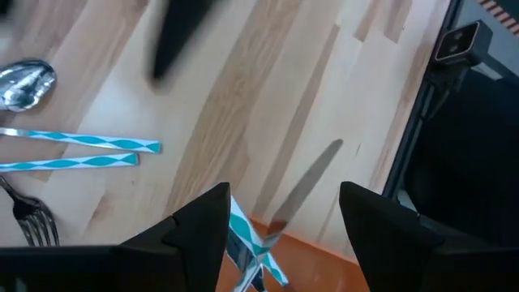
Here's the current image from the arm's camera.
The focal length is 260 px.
1. In the eye-in-hand camera, how far vertically is the spoon from the gripper's approach line, in millimeters? No need to be exact.
38 millimetres up.
2. For the next grasp on the spoon, shift left or shift right?
Left.
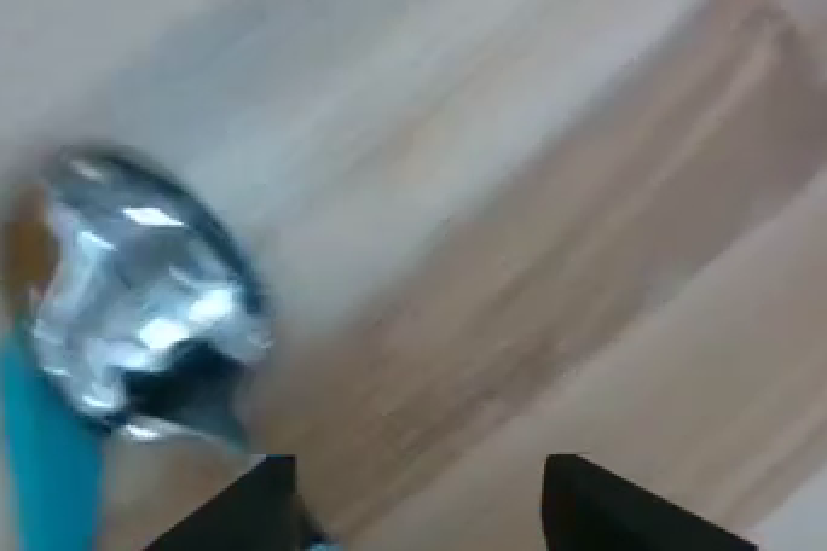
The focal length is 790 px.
3. For the next grasp on the light-blue handle located at column 49, row 441, shift left or shift right?
Left.
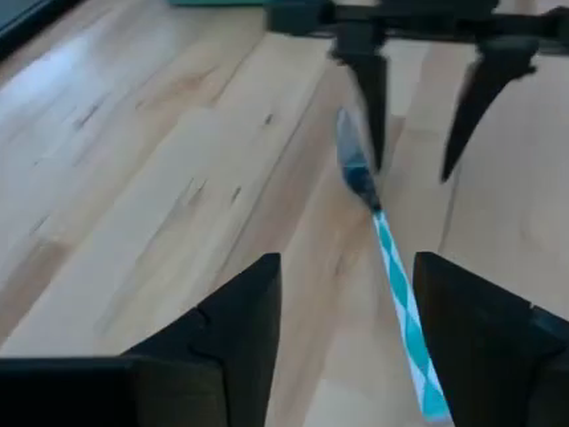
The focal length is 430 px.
4. For the next grasp on the blue-handled utensil, shift left or shift right?
Right.
